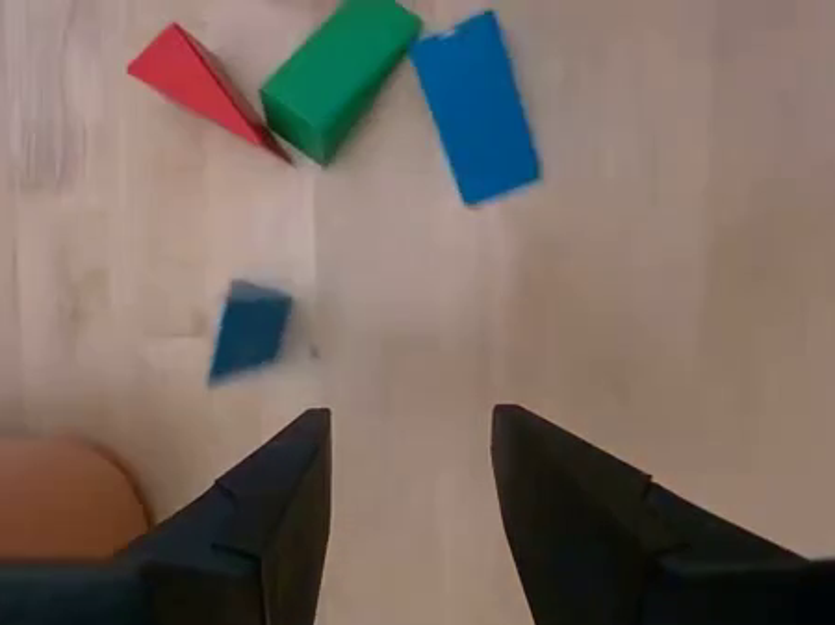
Input: To narrow the gap between the green block seen at [320, 93] and the small red block seen at [175, 65] by nudging only the small red block seen at [175, 65], which side of the small red block seen at [175, 65] do you touch, right or left, in the camera's view?
(1) right
(2) left
Output: (2) left
Input: Sliding the blue block seen at [459, 56] away from the green block seen at [320, 93]? Push it right or left, as the camera sees it?
(1) left
(2) right
Output: (2) right
Input: If the blue block seen at [459, 56] were moved halfway toward the small red block seen at [175, 65], would it then be left of the small red block seen at [175, 65] in the camera's view?
(1) yes
(2) no
Output: (2) no
